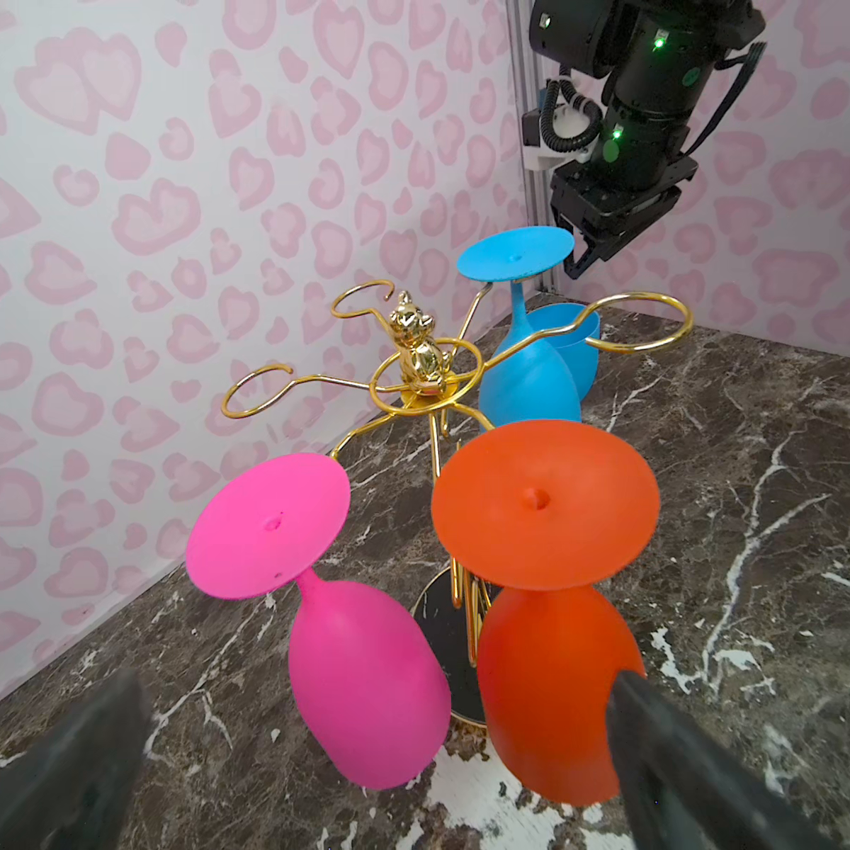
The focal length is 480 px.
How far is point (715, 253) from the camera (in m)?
0.696
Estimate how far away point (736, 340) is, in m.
0.640
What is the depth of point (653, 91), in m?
0.321
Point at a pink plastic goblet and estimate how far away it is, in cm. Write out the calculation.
Pixel: (367, 680)
Endpoints: (243, 474), (395, 785)
Size in pixels = sqrt((395 - 243)^2 + (785 - 474)^2) = 346 px
True size: about 18.2 cm
Depth = focal length * true size / size in pixels = 480 * 18.2 / 346 = 25.2 cm
